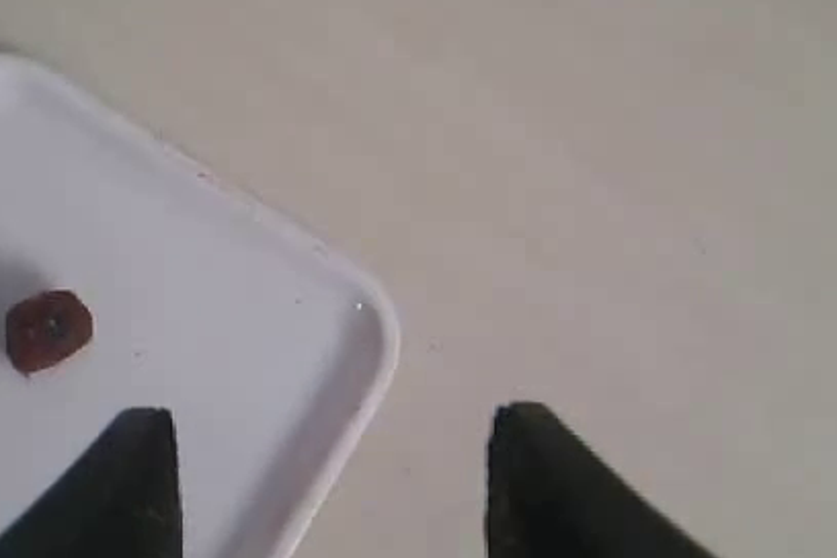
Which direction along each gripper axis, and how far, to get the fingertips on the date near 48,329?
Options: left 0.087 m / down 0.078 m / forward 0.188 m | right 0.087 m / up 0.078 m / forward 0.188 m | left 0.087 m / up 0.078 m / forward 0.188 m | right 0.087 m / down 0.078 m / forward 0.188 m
left 0.087 m / down 0.078 m / forward 0.188 m
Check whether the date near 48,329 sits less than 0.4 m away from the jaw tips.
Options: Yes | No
Yes
